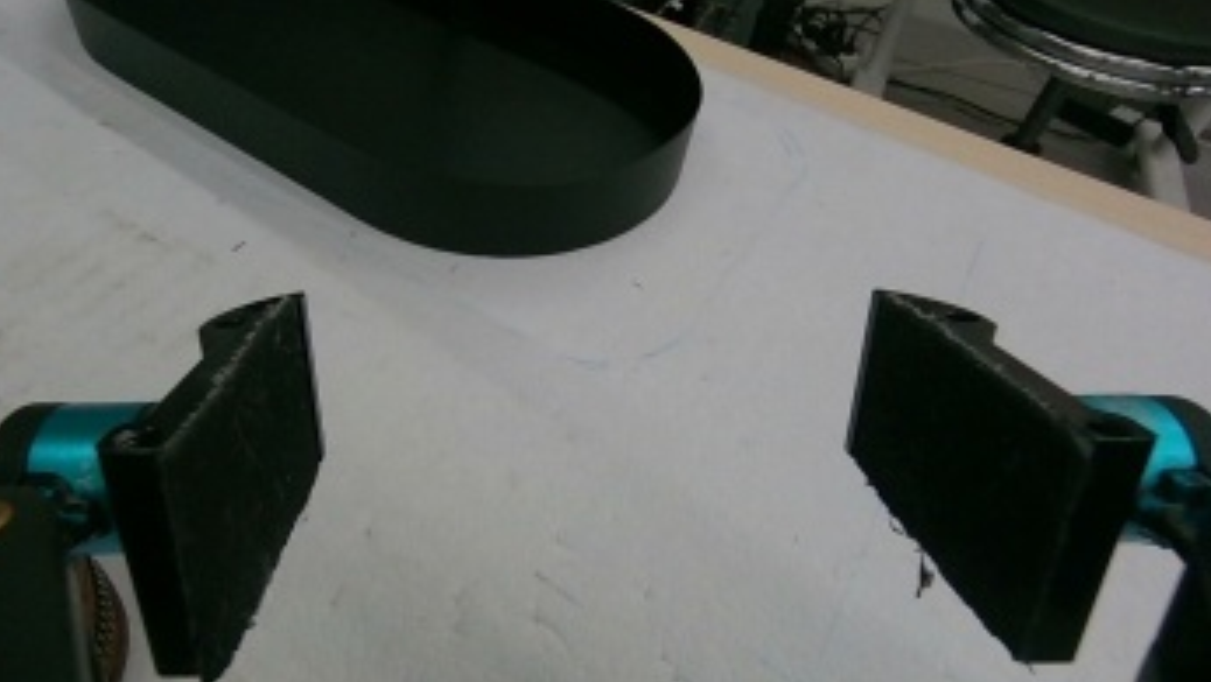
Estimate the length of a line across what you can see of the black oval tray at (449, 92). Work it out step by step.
Real span ~ 20.0 cm
Edge pixels: (176, 108), (694, 108)
Apparent span = 694 - 176 = 518 px
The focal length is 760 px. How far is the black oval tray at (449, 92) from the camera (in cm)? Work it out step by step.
Distance from the camera = focal length * real span / apparent span = 760 * 20.0 / 518 = 29.3 cm
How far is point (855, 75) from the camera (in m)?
1.62
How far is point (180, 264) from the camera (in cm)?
24.2
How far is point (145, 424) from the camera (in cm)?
7.6
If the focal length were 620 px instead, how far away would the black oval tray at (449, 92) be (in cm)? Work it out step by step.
Distance from the camera = focal length * real span / apparent span = 620 * 20.0 / 518 = 23.9 cm
